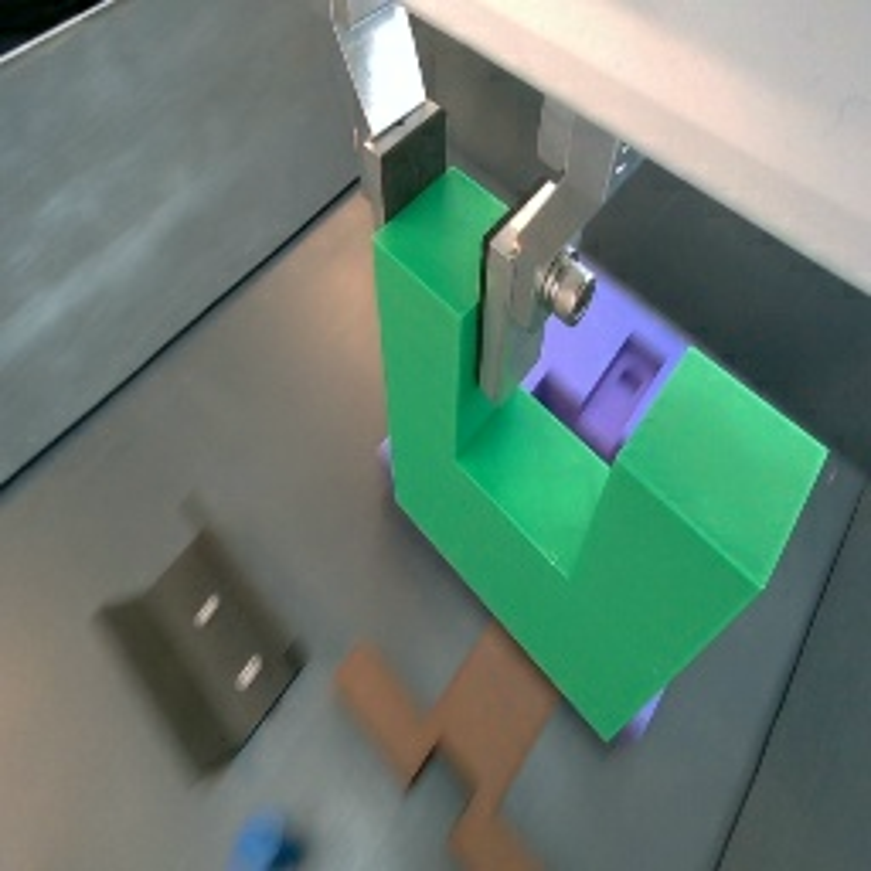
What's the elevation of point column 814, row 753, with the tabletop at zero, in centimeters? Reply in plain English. Its height is 2 cm.
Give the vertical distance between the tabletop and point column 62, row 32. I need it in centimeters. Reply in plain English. Its height is 15 cm.
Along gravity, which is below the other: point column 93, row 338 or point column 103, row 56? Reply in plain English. It's point column 93, row 338.
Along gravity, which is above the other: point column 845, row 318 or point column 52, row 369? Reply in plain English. Point column 845, row 318 is higher.
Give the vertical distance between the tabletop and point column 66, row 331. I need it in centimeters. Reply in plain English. It's 4 cm up.
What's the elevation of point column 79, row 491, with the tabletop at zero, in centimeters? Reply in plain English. It's 0 cm up.
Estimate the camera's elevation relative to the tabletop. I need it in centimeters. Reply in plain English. The camera is at 40 cm.
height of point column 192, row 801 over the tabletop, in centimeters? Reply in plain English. It's 0 cm up.
